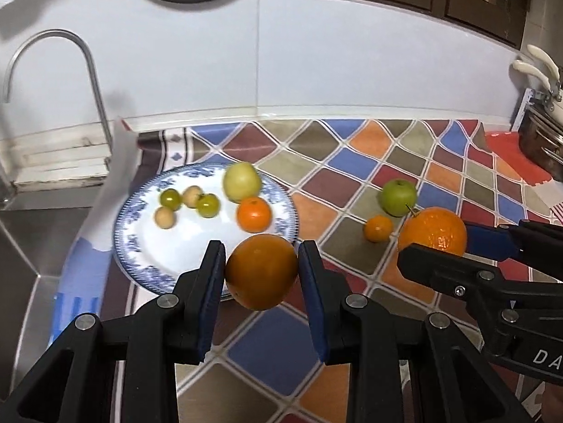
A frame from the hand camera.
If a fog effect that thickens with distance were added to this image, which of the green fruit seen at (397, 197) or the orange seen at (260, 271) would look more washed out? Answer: the green fruit
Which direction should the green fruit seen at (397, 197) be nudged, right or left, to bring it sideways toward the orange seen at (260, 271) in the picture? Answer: left
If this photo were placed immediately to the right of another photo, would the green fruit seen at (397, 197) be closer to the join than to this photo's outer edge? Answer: no
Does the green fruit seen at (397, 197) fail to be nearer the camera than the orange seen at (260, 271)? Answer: yes
